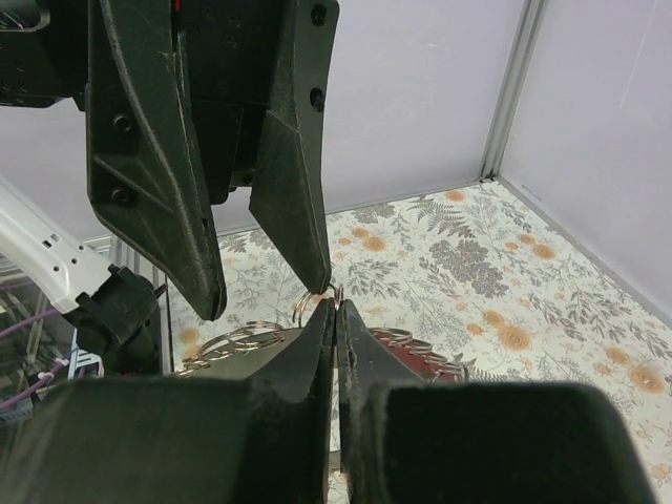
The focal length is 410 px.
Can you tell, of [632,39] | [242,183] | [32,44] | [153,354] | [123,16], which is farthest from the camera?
[632,39]

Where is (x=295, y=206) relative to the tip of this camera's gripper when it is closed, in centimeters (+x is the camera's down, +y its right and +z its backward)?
(-3.9, -1.7, -1.6)

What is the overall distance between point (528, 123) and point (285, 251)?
0.812 m

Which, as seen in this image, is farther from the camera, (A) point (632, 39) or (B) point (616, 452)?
(A) point (632, 39)

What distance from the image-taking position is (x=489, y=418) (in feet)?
0.106

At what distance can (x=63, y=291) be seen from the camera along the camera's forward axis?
42.4 cm

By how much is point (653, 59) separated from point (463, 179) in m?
0.429

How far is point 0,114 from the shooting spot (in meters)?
0.576

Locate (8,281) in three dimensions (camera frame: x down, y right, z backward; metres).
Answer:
(0.042, -0.545, -0.670)

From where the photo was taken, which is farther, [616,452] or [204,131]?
[204,131]

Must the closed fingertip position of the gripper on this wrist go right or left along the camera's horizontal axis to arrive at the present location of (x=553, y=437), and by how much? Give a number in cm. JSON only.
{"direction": "right", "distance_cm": 1.7}

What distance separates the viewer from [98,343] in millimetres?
458

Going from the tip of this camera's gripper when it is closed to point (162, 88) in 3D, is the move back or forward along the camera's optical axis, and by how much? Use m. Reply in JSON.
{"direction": "back", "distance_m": 0.020}

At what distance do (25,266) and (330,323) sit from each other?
0.435 metres

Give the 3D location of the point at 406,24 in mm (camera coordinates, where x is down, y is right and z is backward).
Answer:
(-393, 114, -691)

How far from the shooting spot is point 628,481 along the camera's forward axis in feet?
0.097

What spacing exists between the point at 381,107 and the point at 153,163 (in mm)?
696

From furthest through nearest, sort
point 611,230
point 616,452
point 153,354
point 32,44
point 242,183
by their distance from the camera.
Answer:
point 611,230 > point 153,354 > point 242,183 > point 32,44 > point 616,452

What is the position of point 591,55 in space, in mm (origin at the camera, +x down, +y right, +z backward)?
(-330, 412, -664)

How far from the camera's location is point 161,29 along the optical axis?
127 millimetres

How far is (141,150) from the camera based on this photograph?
0.149 metres

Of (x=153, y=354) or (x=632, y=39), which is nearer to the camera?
(x=153, y=354)

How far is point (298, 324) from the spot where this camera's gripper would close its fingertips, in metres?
0.468

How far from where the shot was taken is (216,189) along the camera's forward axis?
0.634ft

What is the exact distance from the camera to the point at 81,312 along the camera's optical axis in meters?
0.435

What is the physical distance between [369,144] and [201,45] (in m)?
0.689

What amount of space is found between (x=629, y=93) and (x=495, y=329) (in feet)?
1.361
